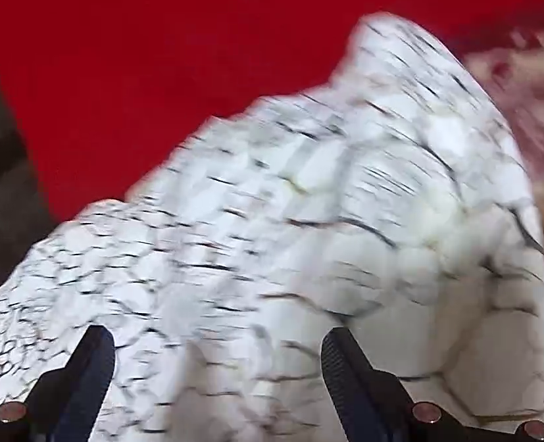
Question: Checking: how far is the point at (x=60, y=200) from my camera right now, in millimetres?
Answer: I'd say 459 millimetres.

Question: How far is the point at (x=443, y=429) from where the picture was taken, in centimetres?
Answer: I'd say 6.7 centimetres.

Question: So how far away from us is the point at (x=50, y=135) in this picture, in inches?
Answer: I'd say 17.3 inches.

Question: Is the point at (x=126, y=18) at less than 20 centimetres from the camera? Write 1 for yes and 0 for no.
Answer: 0

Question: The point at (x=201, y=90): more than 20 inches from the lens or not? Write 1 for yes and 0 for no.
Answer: 0

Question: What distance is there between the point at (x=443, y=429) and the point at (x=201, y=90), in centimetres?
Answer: Roughly 40.0 centimetres.

